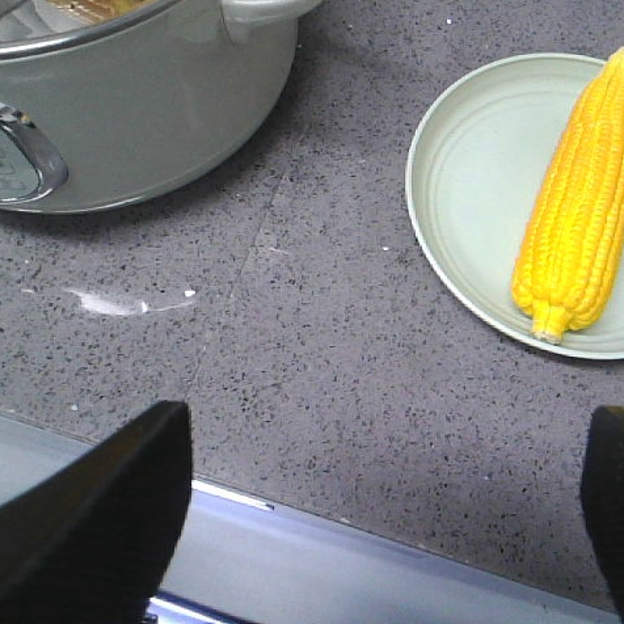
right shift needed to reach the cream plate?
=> yes
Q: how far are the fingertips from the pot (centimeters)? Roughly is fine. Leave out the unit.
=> 22
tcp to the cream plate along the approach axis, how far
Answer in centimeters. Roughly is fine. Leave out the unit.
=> 30
